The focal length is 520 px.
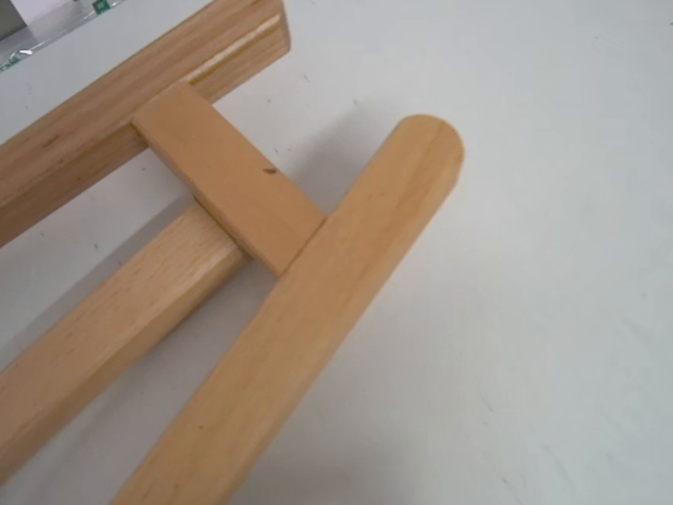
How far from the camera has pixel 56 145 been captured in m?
0.163

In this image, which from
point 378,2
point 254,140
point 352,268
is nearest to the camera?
point 352,268

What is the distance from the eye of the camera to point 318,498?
136 mm

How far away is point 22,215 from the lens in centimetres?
16.3

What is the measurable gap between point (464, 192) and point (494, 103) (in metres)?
0.035

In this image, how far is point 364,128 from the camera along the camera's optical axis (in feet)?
0.603

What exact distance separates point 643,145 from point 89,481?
0.194 metres

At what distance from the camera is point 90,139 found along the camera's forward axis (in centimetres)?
16.3

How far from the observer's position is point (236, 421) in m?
0.116

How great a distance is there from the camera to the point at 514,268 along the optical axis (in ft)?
0.541

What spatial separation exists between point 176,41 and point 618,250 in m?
0.154

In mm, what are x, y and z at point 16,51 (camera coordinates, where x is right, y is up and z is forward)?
(-141, 83, 213)

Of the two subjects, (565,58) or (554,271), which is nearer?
(554,271)

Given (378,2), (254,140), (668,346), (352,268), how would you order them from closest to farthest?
(352,268) → (668,346) → (254,140) → (378,2)

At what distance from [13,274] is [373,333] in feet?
0.396

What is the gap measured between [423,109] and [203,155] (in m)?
0.078

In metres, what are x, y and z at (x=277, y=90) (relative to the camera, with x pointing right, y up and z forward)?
(-0.023, 0.055, 0.192)

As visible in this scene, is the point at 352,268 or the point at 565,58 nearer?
the point at 352,268

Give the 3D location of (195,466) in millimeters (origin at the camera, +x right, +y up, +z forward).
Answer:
(-32, -46, 112)

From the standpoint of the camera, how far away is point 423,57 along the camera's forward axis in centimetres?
19.7

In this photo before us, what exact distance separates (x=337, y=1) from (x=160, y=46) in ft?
0.238

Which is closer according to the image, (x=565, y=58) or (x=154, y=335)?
(x=154, y=335)

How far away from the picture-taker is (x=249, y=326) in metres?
0.127
